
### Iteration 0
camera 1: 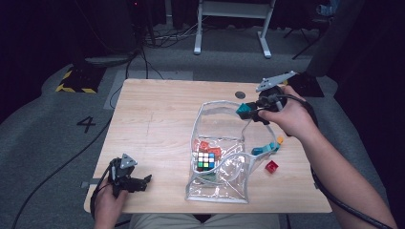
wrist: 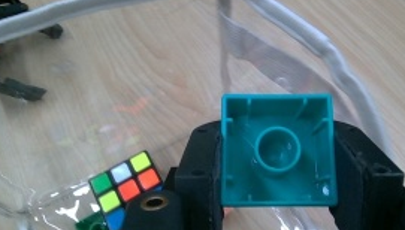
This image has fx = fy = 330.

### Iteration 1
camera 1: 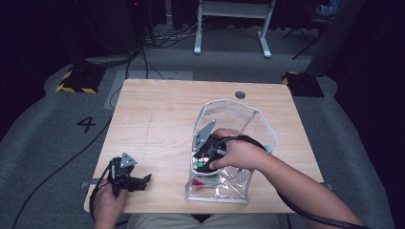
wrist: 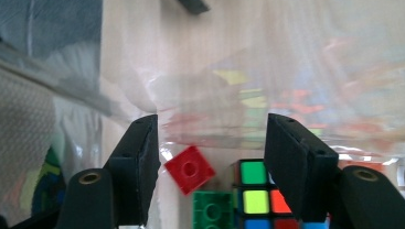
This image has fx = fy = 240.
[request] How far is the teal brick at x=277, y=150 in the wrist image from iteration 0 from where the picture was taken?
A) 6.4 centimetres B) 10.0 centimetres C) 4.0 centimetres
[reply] B

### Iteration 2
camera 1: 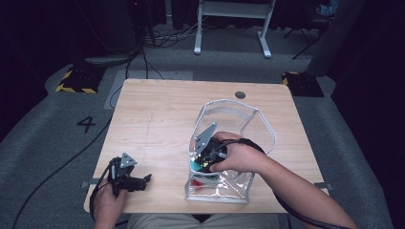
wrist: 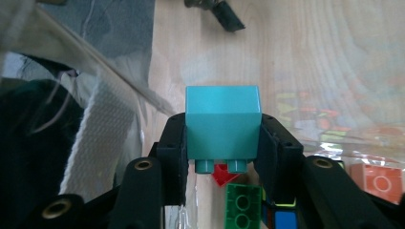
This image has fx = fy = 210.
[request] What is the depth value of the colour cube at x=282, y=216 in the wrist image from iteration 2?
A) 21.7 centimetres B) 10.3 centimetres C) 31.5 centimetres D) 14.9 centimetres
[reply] D
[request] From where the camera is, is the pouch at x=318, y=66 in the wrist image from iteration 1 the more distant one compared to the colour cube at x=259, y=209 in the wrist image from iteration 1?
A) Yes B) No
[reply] A
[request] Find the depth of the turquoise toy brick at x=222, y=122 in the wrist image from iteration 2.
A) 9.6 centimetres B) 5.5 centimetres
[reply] A
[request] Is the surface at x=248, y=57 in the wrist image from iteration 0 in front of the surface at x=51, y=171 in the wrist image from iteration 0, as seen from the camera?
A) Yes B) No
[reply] A
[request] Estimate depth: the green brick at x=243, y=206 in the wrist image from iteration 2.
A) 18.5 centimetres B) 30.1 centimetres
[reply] A
